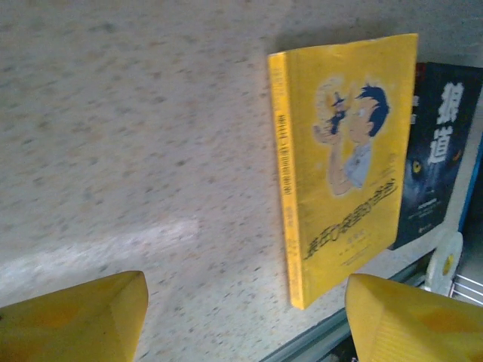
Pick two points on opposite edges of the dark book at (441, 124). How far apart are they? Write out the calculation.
True size ≈ 21.0 cm
Opposite edges: (426, 232), (450, 64)
Size in the image = √((450 - 426)² + (232 - 64)²) = 170 px
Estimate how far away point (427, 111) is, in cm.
31.0
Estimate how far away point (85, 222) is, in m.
0.144
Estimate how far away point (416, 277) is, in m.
0.465
